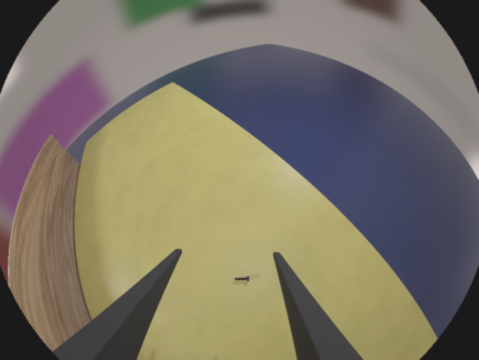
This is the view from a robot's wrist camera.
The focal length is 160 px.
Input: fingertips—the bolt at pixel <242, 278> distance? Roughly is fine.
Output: The bolt at pixel <242, 278> sits 11 cm from the gripper's fingertips.
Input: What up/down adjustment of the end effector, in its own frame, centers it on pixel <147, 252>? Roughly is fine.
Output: The TCP, moving up or down in the tool frame to center on pixel <147, 252>, needs to go 8 cm down.
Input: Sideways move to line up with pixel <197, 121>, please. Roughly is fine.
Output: The sideways correction needed to align the end effector with pixel <197, 121> is 11 cm left.
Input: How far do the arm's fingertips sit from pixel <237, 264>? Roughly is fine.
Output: The distance from the fingertips to pixel <237, 264> is 11 cm.
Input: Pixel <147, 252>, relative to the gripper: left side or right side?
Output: The lateral correction needed for pixel <147, 252> is to the left.
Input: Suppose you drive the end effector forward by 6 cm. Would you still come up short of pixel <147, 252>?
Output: Yes.
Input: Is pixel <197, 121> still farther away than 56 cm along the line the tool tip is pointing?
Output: No.
